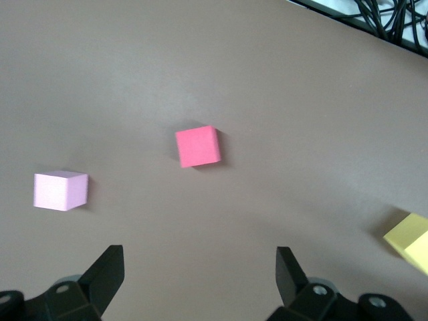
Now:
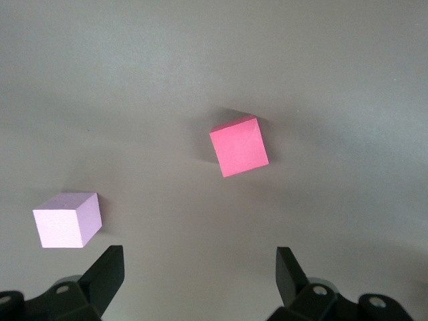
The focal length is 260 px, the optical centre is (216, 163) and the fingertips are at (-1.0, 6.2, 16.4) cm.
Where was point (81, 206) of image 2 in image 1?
[72, 178]
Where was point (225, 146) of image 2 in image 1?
[186, 143]
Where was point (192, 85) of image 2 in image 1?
[174, 101]
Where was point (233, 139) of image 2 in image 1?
[193, 139]
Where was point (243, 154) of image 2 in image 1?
[199, 151]
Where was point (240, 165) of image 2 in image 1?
[196, 159]
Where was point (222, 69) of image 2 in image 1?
[196, 92]
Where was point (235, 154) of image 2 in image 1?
[193, 150]
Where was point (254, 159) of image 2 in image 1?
[207, 156]
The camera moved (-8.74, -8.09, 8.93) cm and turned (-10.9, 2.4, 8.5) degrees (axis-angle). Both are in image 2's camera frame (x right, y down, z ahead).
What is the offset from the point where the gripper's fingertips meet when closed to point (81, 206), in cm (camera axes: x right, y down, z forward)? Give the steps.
In image 1: (72, 178)
Lens distortion: small
Corrected for the turn = (72, 178) rotated by (10.9, -2.4, -8.5) degrees = (58, 151)
Disparity in y = 151 − 206 = -55 px
Pixels from centre = 151 − 163 = -12 px
Depth = (focal length × move down − pixels from centre × move ahead) ÷ disparity = (260 × (-8.09) − (-12) × 8.93) ÷ (-55) = (-2103.4 − (-107.16)) ÷ (-55) = -1996.24 ÷ (-55) = 36.3 cm
Right of the camera ≈ -19.0 cm
Down from the camera ≈ 6.1 cm
From the fingertips = (right, down, depth) − fingertips = (-19.0, 6.1, 36.3) − (-1.0, 6.2, 16.4) = (-18.0, -0.1, 19.9) cm
Between the fingers? no
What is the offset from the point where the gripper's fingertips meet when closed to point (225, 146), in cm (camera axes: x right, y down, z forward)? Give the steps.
In image 1: (186, 143)
Lens distortion: small
Corrected for the turn = (186, 143) rotated by (10.9, -2.4, -8.5) degrees = (167, 98)
Disparity in x = 167 − 225 = -58 px
Pixels from centre = 167 − 216 = -49 px
Depth = (focal length × move right − pixels from centre × move ahead) ÷ disparity = (260 × (-8.74) − (-49) × 8.93) ÷ (-58) = (-2272.4 − (-437.57)) ÷ (-58) = -1834.83 ÷ (-58) = 31.6 cm
Right of the camera = (x − centre x) × depth ÷ focal length = (225 − 216) × 31.6 ÷ 260 = 1.1 cm
Down from the camera = (y − centre y) × depth ÷ focal length = (146 − 163) × 31.6 ÷ 260 = -2.1 cm
From the fingertips = (right, down, depth) − fingertips = (1.1, -2.1, 31.6) − (-1.0, 6.2, 16.4) = (2.1, -8.3, 15.2) cm
Between the fingers? no
